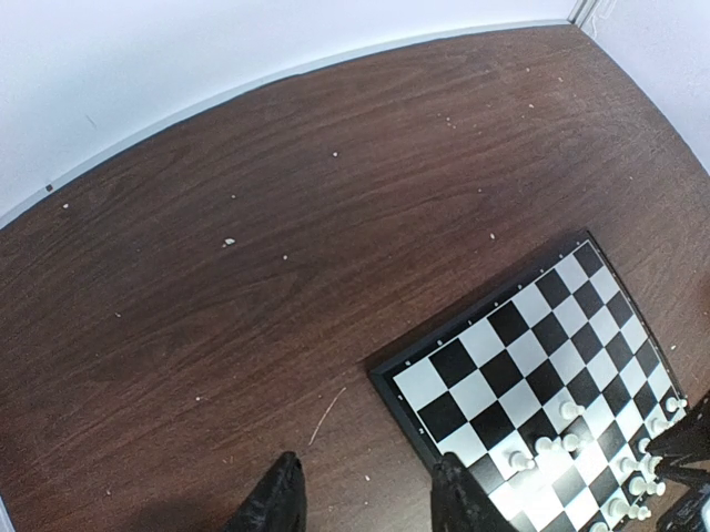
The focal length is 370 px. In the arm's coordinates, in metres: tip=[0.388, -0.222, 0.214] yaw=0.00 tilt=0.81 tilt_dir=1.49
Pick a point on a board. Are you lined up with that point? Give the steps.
Board: at (479, 388)
Spot straight below the gripper: (345, 437)
Error right in the image ≈ 0.108 m
Error up in the image ≈ 0.038 m
Image right, in the arm's axes = (cos(yaw), sin(yaw)) = (cos(0.00), sin(0.00)) = (1.000, 0.000)
Image up, in the arm's axes = (-sin(yaw), cos(yaw)) = (0.000, 1.000)
Move = error right × image right + error up × image up = 0.108 × (1.000, 0.000) + 0.038 × (0.000, 1.000) = (0.108, 0.038) m
New position = tip + move = (0.388, -0.222) + (0.108, 0.038) = (0.496, -0.184) m
Distance to move = √(0.108² + 0.038²) = 0.114 m
Lined up (within 0.02 m)? 0.114 ≥ 0.02, so no
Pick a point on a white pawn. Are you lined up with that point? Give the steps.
White pawn: at (570, 410)
Spot straight below the gripper: (345, 437)
Error right in the image ≈ 0.198 m
Error up in the image ≈ 0.012 m
Image right, in the arm's axes = (cos(yaw), sin(yaw)) = (cos(0.00), sin(0.00)) = (1.000, 0.000)
Image up, in the arm's axes = (-sin(yaw), cos(yaw)) = (0.000, 1.000)
Move = error right × image right + error up × image up = 0.198 × (1.000, 0.000) + 0.012 × (0.000, 1.000) = (0.198, 0.012) m
New position = tip + move = (0.388, -0.222) + (0.198, 0.012) = (0.586, -0.210) m
Distance to move = √(0.198² + 0.012²) = 0.198 m
Lined up (within 0.02 m)? 0.198 ≥ 0.02, so no
